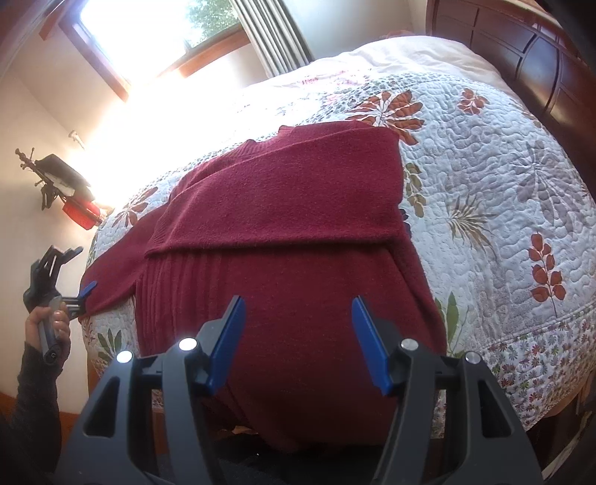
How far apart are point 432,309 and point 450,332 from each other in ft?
0.185

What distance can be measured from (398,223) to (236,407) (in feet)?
0.981

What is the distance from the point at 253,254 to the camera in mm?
258

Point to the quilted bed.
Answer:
(502, 194)

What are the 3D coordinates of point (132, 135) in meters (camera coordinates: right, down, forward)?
(-1.796, -1.171, 1.757)

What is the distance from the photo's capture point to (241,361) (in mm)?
221

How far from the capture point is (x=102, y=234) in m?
0.465

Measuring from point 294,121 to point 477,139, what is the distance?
0.652 meters

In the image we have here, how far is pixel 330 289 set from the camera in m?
0.224

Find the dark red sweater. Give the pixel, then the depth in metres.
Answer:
(282,231), 0.252 metres

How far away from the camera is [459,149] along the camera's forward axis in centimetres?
29.6

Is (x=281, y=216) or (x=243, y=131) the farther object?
(x=243, y=131)

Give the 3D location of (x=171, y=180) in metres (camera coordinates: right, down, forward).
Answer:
(-0.306, -0.155, 0.472)

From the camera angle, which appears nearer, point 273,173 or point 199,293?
point 199,293

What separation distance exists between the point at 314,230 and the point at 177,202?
0.273m

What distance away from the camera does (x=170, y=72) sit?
1366mm

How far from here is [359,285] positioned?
220 mm

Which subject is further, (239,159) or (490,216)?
(239,159)

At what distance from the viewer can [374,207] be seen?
23.6 centimetres
